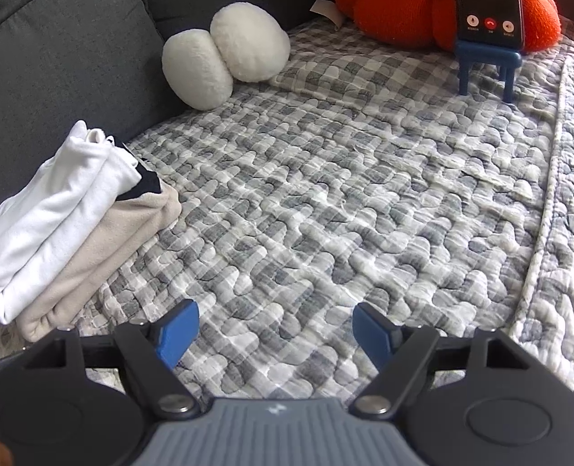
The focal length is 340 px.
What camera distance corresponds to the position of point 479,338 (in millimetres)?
78

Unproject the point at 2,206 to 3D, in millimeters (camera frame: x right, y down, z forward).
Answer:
(-331, -29, 287)

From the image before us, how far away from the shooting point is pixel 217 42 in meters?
0.334

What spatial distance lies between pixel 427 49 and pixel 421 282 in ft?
1.079

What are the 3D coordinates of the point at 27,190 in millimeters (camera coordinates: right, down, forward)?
(-280, -45, 281)

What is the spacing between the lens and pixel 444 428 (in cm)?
4.7

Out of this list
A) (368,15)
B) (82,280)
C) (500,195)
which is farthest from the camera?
(368,15)

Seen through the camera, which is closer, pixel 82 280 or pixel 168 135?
pixel 82 280

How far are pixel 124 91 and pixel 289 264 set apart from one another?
0.326 m

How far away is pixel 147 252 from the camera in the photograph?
28.0cm

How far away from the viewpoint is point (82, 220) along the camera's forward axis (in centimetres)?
22.8

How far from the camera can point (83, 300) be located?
264 millimetres

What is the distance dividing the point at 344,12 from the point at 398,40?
0.139 meters

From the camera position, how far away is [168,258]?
0.868ft

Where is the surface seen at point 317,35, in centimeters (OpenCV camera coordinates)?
(4.8, -30.0, 44.8)

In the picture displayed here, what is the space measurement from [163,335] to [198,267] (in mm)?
157

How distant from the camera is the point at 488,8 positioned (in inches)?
9.34

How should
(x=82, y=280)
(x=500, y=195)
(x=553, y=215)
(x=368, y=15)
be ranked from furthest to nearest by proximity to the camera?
(x=368, y=15), (x=82, y=280), (x=500, y=195), (x=553, y=215)

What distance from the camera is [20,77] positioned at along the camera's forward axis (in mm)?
284

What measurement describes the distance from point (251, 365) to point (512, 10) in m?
0.397

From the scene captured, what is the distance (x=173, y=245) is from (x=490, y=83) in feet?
1.187

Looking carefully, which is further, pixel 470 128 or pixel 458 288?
pixel 470 128

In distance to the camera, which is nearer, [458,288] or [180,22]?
[458,288]
